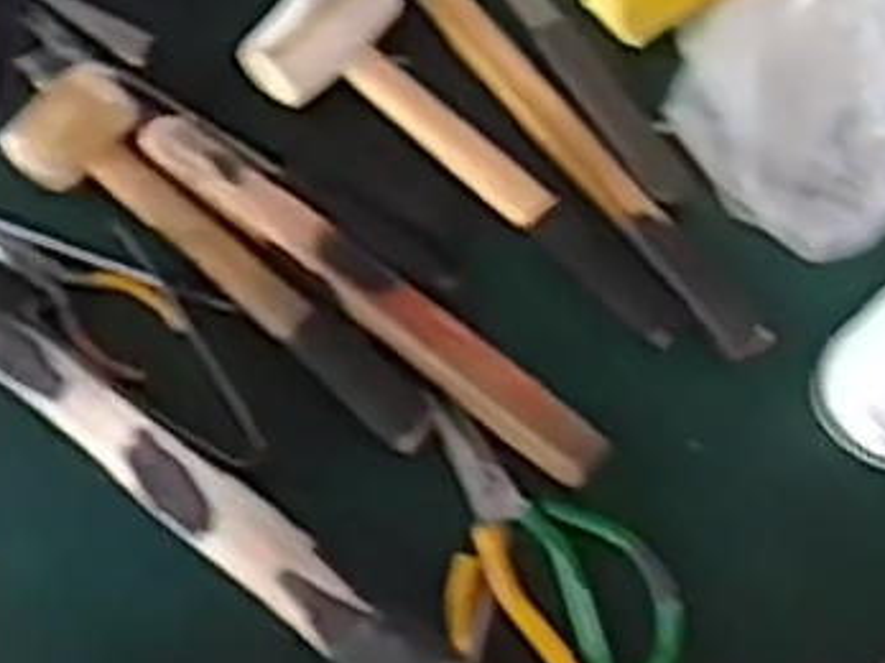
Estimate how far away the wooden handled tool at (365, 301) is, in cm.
82.0
